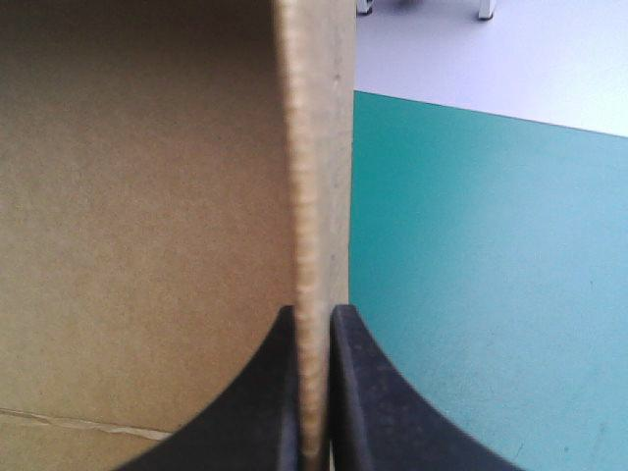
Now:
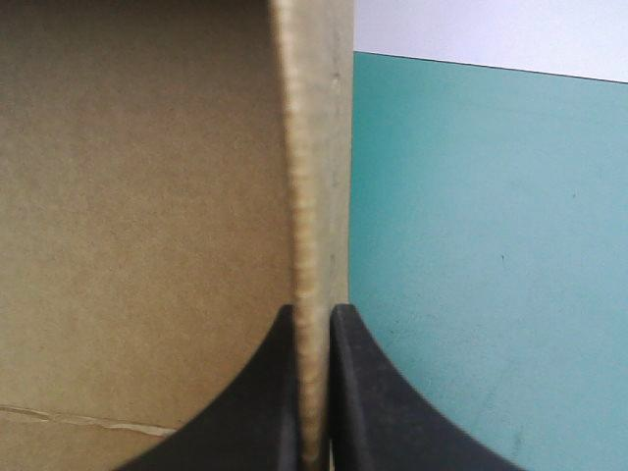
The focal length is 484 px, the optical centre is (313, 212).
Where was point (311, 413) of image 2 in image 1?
moved
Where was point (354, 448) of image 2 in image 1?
on the gripper
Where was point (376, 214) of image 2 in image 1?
[480, 233]
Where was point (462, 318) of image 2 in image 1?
[557, 322]
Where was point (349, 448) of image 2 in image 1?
on the gripper
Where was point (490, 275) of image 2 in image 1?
[582, 290]
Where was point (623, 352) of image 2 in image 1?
out of view
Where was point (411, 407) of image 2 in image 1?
on the gripper
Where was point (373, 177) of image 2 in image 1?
[477, 204]
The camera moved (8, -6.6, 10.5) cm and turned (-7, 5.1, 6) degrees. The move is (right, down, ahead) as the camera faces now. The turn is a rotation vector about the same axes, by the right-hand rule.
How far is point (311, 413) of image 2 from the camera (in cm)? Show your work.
In image 1: it moved, so can't triangulate
Estimated depth ~ 9.3 cm
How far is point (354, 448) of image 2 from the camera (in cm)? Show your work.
In image 1: it moves with the camera, so can't triangulate
Estimated depth ~ 6.5 cm
